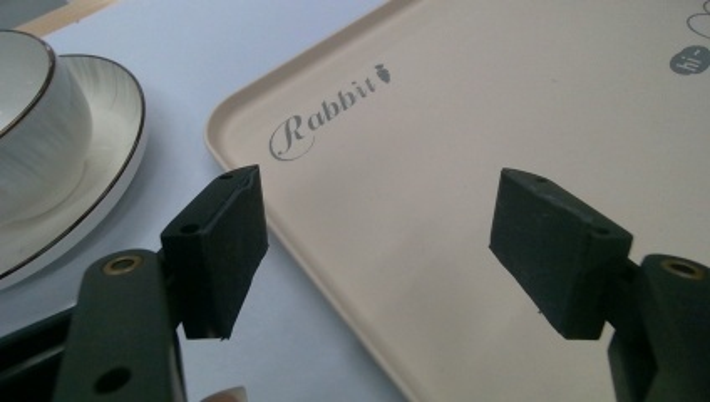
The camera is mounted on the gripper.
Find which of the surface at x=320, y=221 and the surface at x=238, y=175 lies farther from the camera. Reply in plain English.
The surface at x=320, y=221 is further.

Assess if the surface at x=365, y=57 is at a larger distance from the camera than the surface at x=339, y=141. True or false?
true

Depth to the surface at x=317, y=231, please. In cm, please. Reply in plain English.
Close to 19.2 centimeters.

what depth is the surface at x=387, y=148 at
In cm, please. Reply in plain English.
Its depth is about 21.6 centimeters.

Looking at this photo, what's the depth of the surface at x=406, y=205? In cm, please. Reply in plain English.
Its depth is about 19.5 centimeters.

